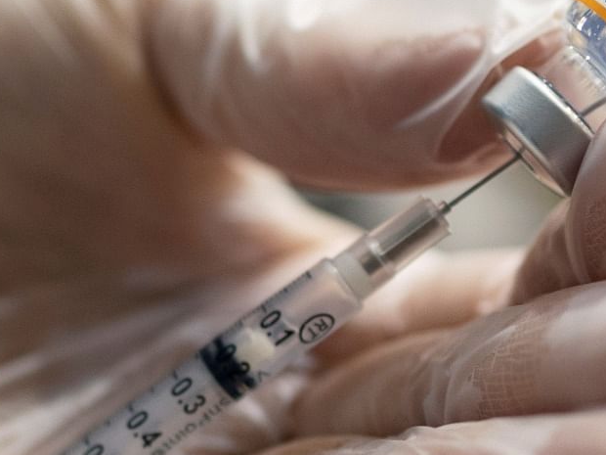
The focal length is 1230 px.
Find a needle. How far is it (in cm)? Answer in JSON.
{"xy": [477, 185], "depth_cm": 13.6}
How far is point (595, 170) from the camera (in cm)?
11.9
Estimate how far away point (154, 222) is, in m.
0.186
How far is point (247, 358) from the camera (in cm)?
14.2
